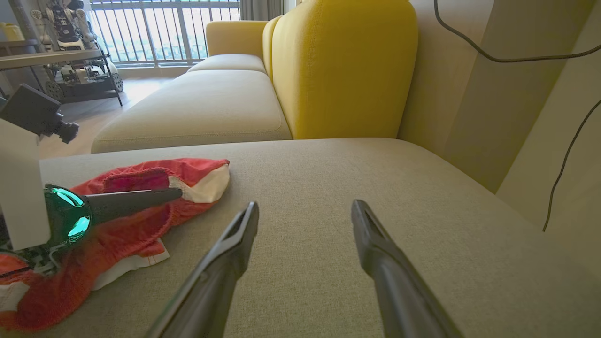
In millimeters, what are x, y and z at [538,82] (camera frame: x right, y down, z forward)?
(531, -235, 490)

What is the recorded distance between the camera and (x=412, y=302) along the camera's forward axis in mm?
62

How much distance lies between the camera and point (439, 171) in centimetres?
42.1

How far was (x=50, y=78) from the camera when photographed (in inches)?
86.05

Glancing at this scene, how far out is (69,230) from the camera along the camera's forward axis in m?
0.190

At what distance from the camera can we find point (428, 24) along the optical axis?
55.1cm

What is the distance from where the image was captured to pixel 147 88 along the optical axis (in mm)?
2745

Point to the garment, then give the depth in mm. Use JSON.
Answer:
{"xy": [117, 234], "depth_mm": 237}

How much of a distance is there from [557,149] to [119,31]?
4.729m

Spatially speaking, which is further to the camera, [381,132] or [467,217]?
[381,132]

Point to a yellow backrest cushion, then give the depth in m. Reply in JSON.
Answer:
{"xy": [343, 66], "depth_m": 0.579}

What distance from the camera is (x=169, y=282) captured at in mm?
215

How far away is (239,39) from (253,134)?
8.005 ft

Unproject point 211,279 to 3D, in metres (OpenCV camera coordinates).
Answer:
(-0.028, 0.029, 0.072)

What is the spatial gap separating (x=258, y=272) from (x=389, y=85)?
591 millimetres

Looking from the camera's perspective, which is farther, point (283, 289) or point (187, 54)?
point (187, 54)

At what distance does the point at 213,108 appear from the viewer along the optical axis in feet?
2.477

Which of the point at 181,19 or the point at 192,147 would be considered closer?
the point at 192,147

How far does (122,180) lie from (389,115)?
638 millimetres
